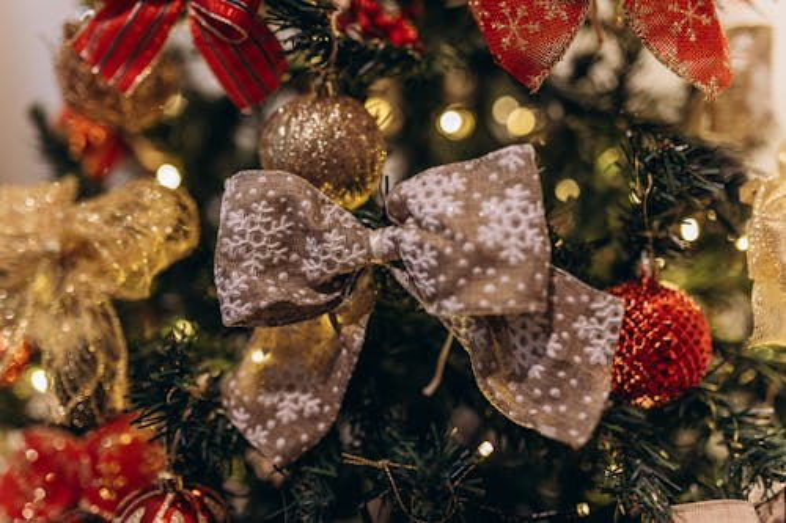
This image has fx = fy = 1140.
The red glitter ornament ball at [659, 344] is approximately 2.3in in width.
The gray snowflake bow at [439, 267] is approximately 7.1in in width.
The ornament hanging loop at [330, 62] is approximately 0.2in in width.
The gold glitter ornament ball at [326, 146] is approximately 2.4in in width.
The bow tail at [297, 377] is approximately 2.1in in width.
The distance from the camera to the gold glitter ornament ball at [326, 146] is 21.9in.
